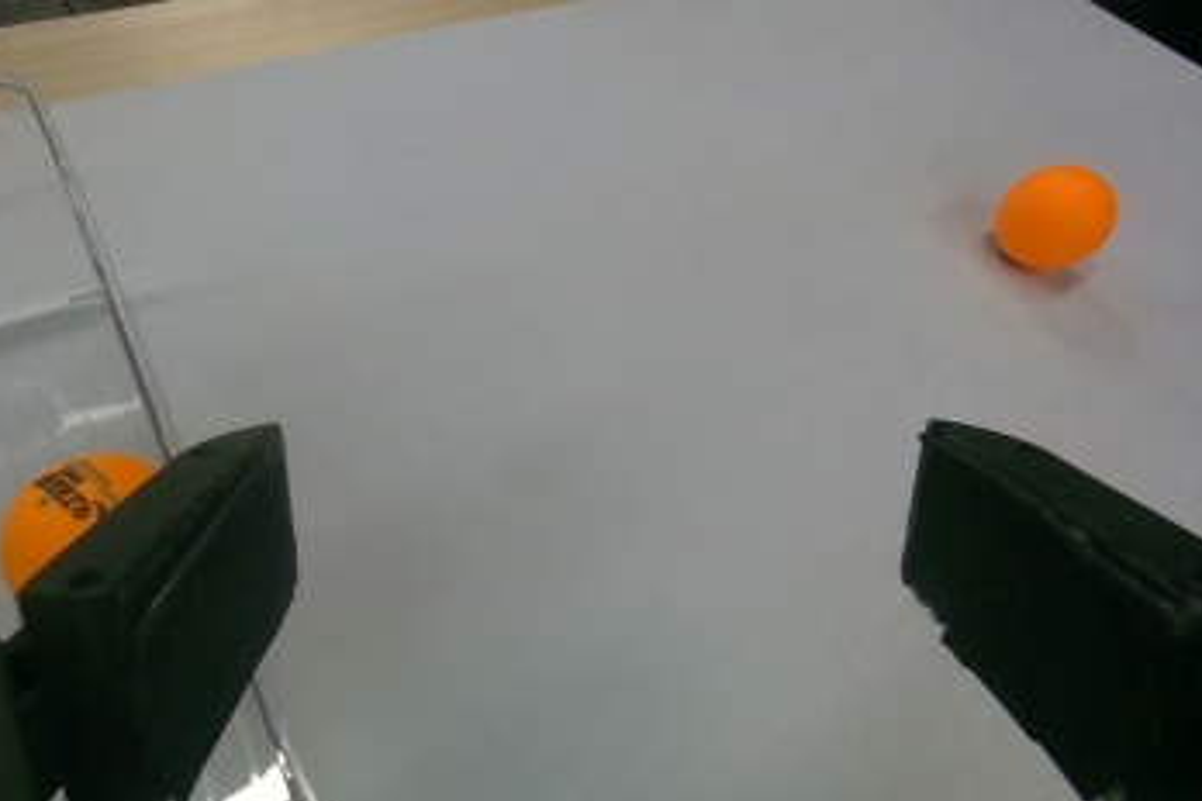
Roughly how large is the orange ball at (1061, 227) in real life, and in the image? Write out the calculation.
Real span: about 3.9 cm
Edges: (1034, 172), (1079, 262)
Span in pixels = sqrt((1079 - 1034)^2 + (262 - 172)^2) = 101 px
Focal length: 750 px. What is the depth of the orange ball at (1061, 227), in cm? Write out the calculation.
Depth = focal length * real span / span in pixels = 750 * 3.9 / 101 = 29.0 cm
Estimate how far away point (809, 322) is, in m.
0.276
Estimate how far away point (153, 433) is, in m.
0.219
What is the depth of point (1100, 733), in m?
0.058
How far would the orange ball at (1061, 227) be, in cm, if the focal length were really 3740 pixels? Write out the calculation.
Depth = focal length * real span / span in pixels = 3740 * 3.9 / 101 = 144.4 cm
